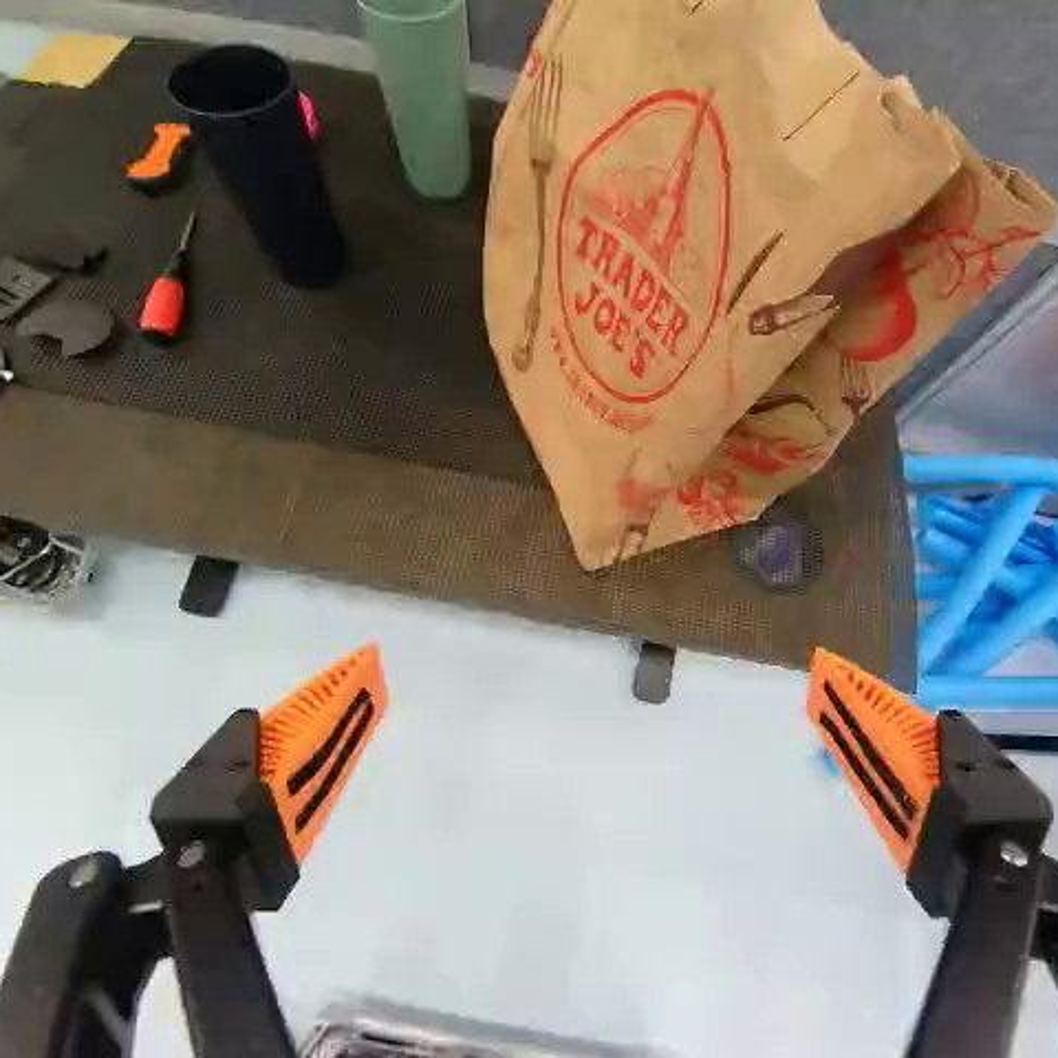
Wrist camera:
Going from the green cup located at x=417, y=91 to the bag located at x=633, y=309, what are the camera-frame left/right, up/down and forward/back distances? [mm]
190 to the right, 252 down, 106 back
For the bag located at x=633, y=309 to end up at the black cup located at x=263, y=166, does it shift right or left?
left
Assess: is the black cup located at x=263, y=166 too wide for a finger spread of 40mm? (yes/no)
yes
